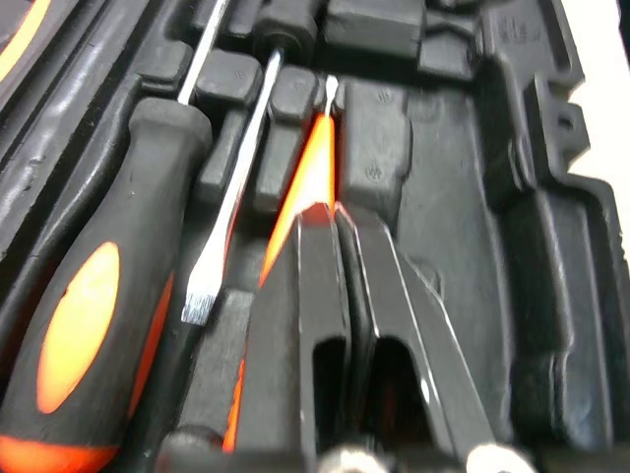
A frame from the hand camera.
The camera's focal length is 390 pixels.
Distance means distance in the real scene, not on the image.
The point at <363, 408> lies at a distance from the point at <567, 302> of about 2.4 in.
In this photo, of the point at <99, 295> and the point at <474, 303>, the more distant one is the point at <474, 303>.
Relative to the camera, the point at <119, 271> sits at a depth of 3.2 in.
